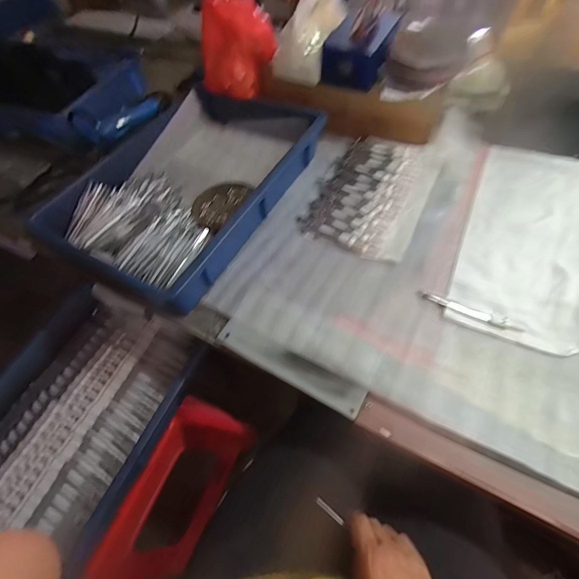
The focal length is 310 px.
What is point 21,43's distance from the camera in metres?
0.773

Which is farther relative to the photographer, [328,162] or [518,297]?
[328,162]

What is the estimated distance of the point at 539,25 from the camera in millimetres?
595

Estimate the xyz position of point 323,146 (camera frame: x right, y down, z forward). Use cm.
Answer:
(6.6, -27.6, 59.8)

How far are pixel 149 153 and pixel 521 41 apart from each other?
0.751 metres

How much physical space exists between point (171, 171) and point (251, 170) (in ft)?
0.504

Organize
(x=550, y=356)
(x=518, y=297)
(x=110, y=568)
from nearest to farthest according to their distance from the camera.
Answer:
(x=550, y=356)
(x=518, y=297)
(x=110, y=568)

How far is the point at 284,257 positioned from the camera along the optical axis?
471mm

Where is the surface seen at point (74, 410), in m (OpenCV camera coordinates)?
(-0.329, 0.185, 0.477)

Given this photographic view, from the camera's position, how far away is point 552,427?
33.2 cm

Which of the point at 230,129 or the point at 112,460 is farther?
the point at 230,129

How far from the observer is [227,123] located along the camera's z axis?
0.643 meters

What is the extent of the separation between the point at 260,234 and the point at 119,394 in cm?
34.2

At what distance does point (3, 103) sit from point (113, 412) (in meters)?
0.691

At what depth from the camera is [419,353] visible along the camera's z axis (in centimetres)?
37.9

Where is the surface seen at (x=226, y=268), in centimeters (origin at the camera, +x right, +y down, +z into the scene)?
(-9.5, -3.1, 46.8)

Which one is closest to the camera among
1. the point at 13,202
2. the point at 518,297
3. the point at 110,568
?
the point at 518,297

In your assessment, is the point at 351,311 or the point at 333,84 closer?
the point at 351,311

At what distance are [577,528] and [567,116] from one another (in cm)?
64.9

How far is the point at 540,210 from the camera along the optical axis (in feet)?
1.589

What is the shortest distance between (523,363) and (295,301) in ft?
0.927

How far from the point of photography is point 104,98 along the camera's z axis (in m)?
0.614

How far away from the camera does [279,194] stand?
21.00 inches
